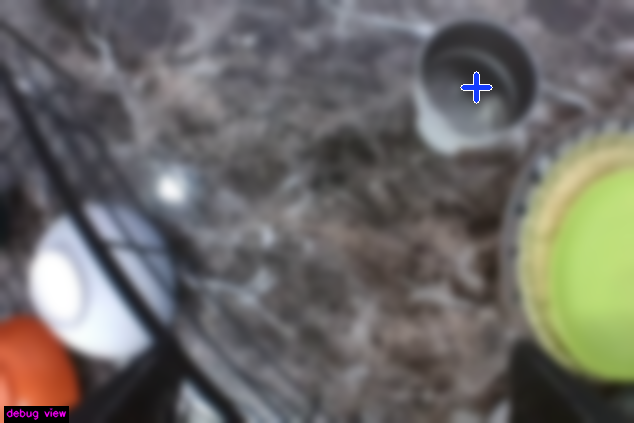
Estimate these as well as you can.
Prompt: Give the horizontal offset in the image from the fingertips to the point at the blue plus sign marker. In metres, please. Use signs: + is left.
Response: -0.102

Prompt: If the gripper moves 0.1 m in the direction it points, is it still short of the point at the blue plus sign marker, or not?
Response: Yes.

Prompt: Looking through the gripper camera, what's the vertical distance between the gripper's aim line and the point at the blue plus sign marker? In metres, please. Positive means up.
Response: 0.004

